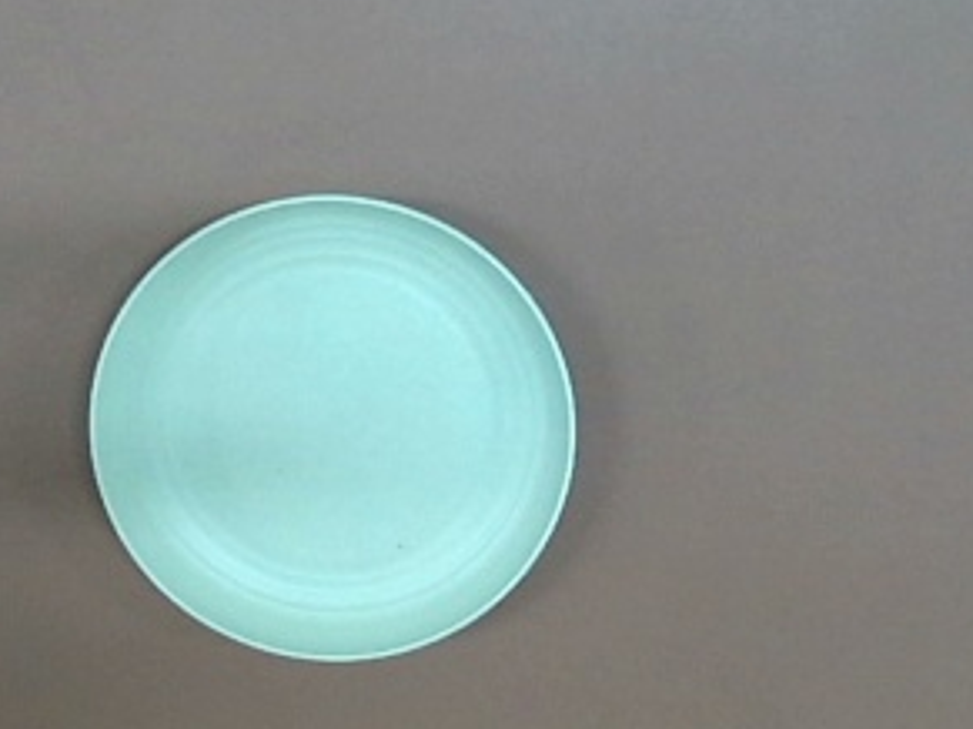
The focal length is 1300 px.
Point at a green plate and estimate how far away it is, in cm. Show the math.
Position in the image: (329, 409)
Opposite edges: (91, 429), (573, 429)
Span in pixels = 573 - 91 = 482 px
Actual span ≈ 22.3 cm
Distance from the camera = focal length * actual span / span in pixels = 1300 * 22.3 / 482 = 60.1 cm
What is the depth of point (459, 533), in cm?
61.8
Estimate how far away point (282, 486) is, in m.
0.620
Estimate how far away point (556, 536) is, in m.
0.628
